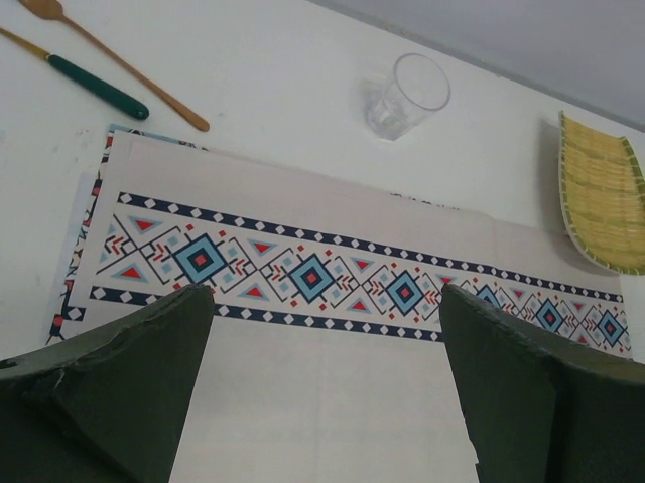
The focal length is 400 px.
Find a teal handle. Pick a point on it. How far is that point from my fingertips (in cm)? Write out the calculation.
Where the fingertips would meet: pixel (323, 293), depth ≈ 14.9 cm
Teal handle: pixel (99, 88), depth ≈ 32.6 cm
Forward = object depth - fingertip depth = 32.6 - 14.9 = 17.7 cm
Right of the fingertips ≈ -18.6 cm
Down from the fingertips ≈ -14.9 cm
Straight-line distance = √(forward² + right² + down²) = √(17.7² + (-18.6)² + (-14.9)²) = 29.7 cm
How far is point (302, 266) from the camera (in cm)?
35.5
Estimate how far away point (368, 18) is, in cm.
49.0
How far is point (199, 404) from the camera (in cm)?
29.5
